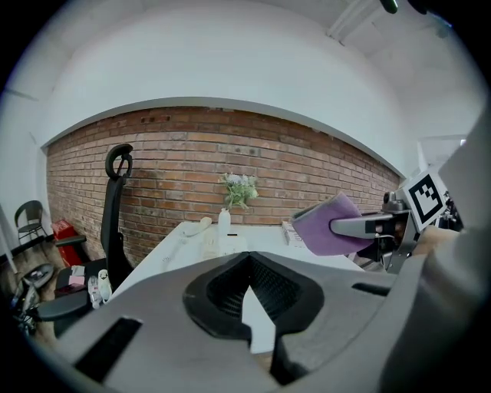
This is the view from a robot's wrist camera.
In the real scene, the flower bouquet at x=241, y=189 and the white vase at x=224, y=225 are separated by 19.8 centimetres, point to point.
